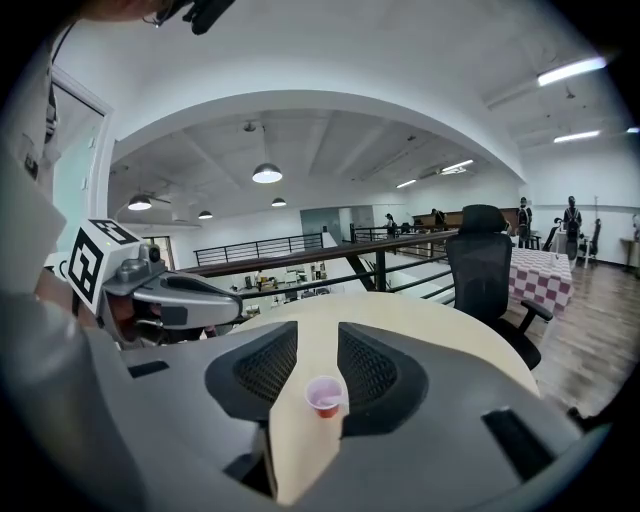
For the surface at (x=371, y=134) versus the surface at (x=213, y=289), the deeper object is the surface at (x=371, y=134).
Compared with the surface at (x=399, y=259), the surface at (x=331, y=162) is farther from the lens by 0.74 m.
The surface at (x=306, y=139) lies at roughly 3.48 m from the camera.
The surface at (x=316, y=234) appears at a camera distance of 6.65 m.
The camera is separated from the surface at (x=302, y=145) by 3.73 m.
